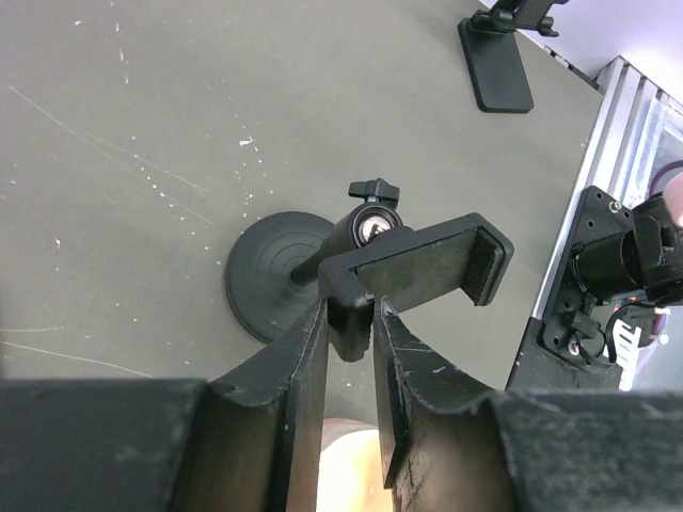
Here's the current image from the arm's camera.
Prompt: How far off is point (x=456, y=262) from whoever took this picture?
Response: From where the picture was taken, point (x=456, y=262) is about 16.3 centimeters away.

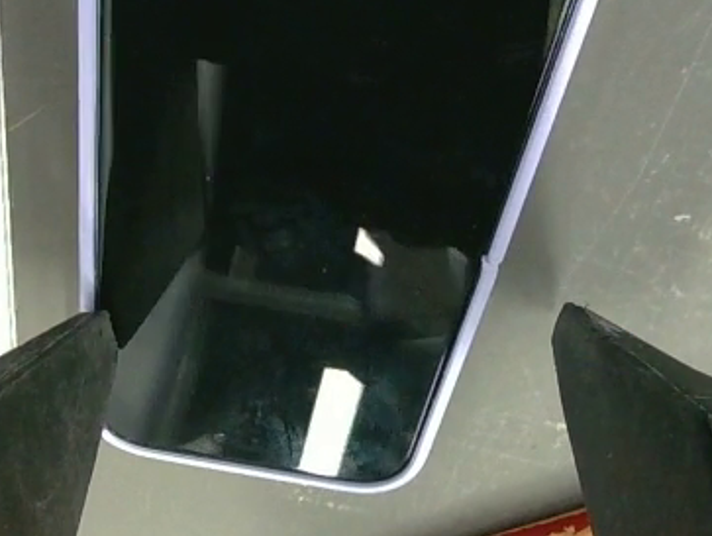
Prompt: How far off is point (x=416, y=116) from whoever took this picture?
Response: From where the picture was taken, point (x=416, y=116) is about 12.3 centimeters away.

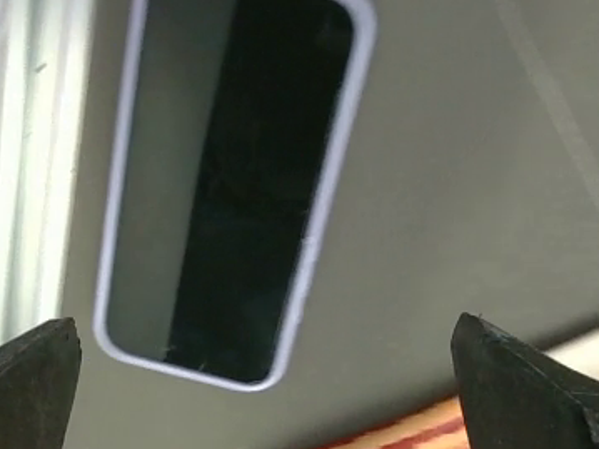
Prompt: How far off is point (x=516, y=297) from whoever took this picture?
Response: From where the picture was taken, point (x=516, y=297) is about 23.9 centimeters away.

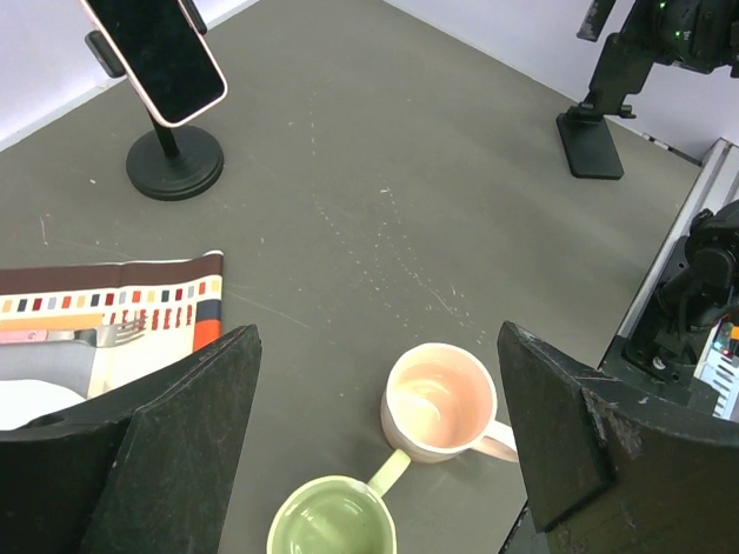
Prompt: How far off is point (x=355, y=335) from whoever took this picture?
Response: From where the picture was taken, point (x=355, y=335) is about 47.4 centimeters away.

